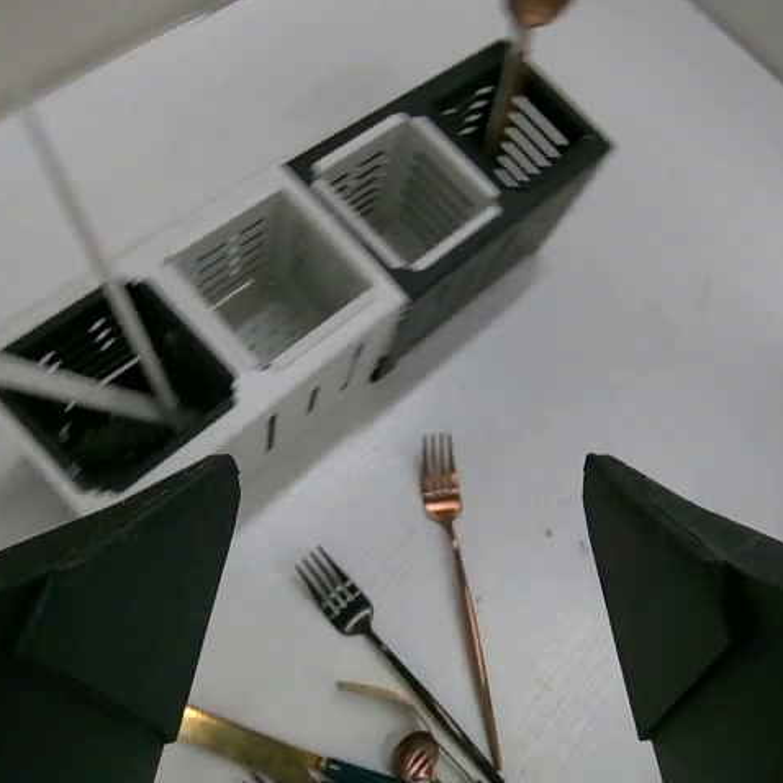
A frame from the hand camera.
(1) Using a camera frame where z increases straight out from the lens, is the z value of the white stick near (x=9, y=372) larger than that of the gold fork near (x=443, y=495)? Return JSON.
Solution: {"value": "no"}
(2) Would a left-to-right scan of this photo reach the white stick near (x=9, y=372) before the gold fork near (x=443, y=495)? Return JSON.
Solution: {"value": "yes"}
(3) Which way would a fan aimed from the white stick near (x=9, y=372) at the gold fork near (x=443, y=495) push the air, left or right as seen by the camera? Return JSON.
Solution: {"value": "right"}
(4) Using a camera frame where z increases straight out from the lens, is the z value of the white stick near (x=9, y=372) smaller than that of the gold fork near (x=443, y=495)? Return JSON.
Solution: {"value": "yes"}
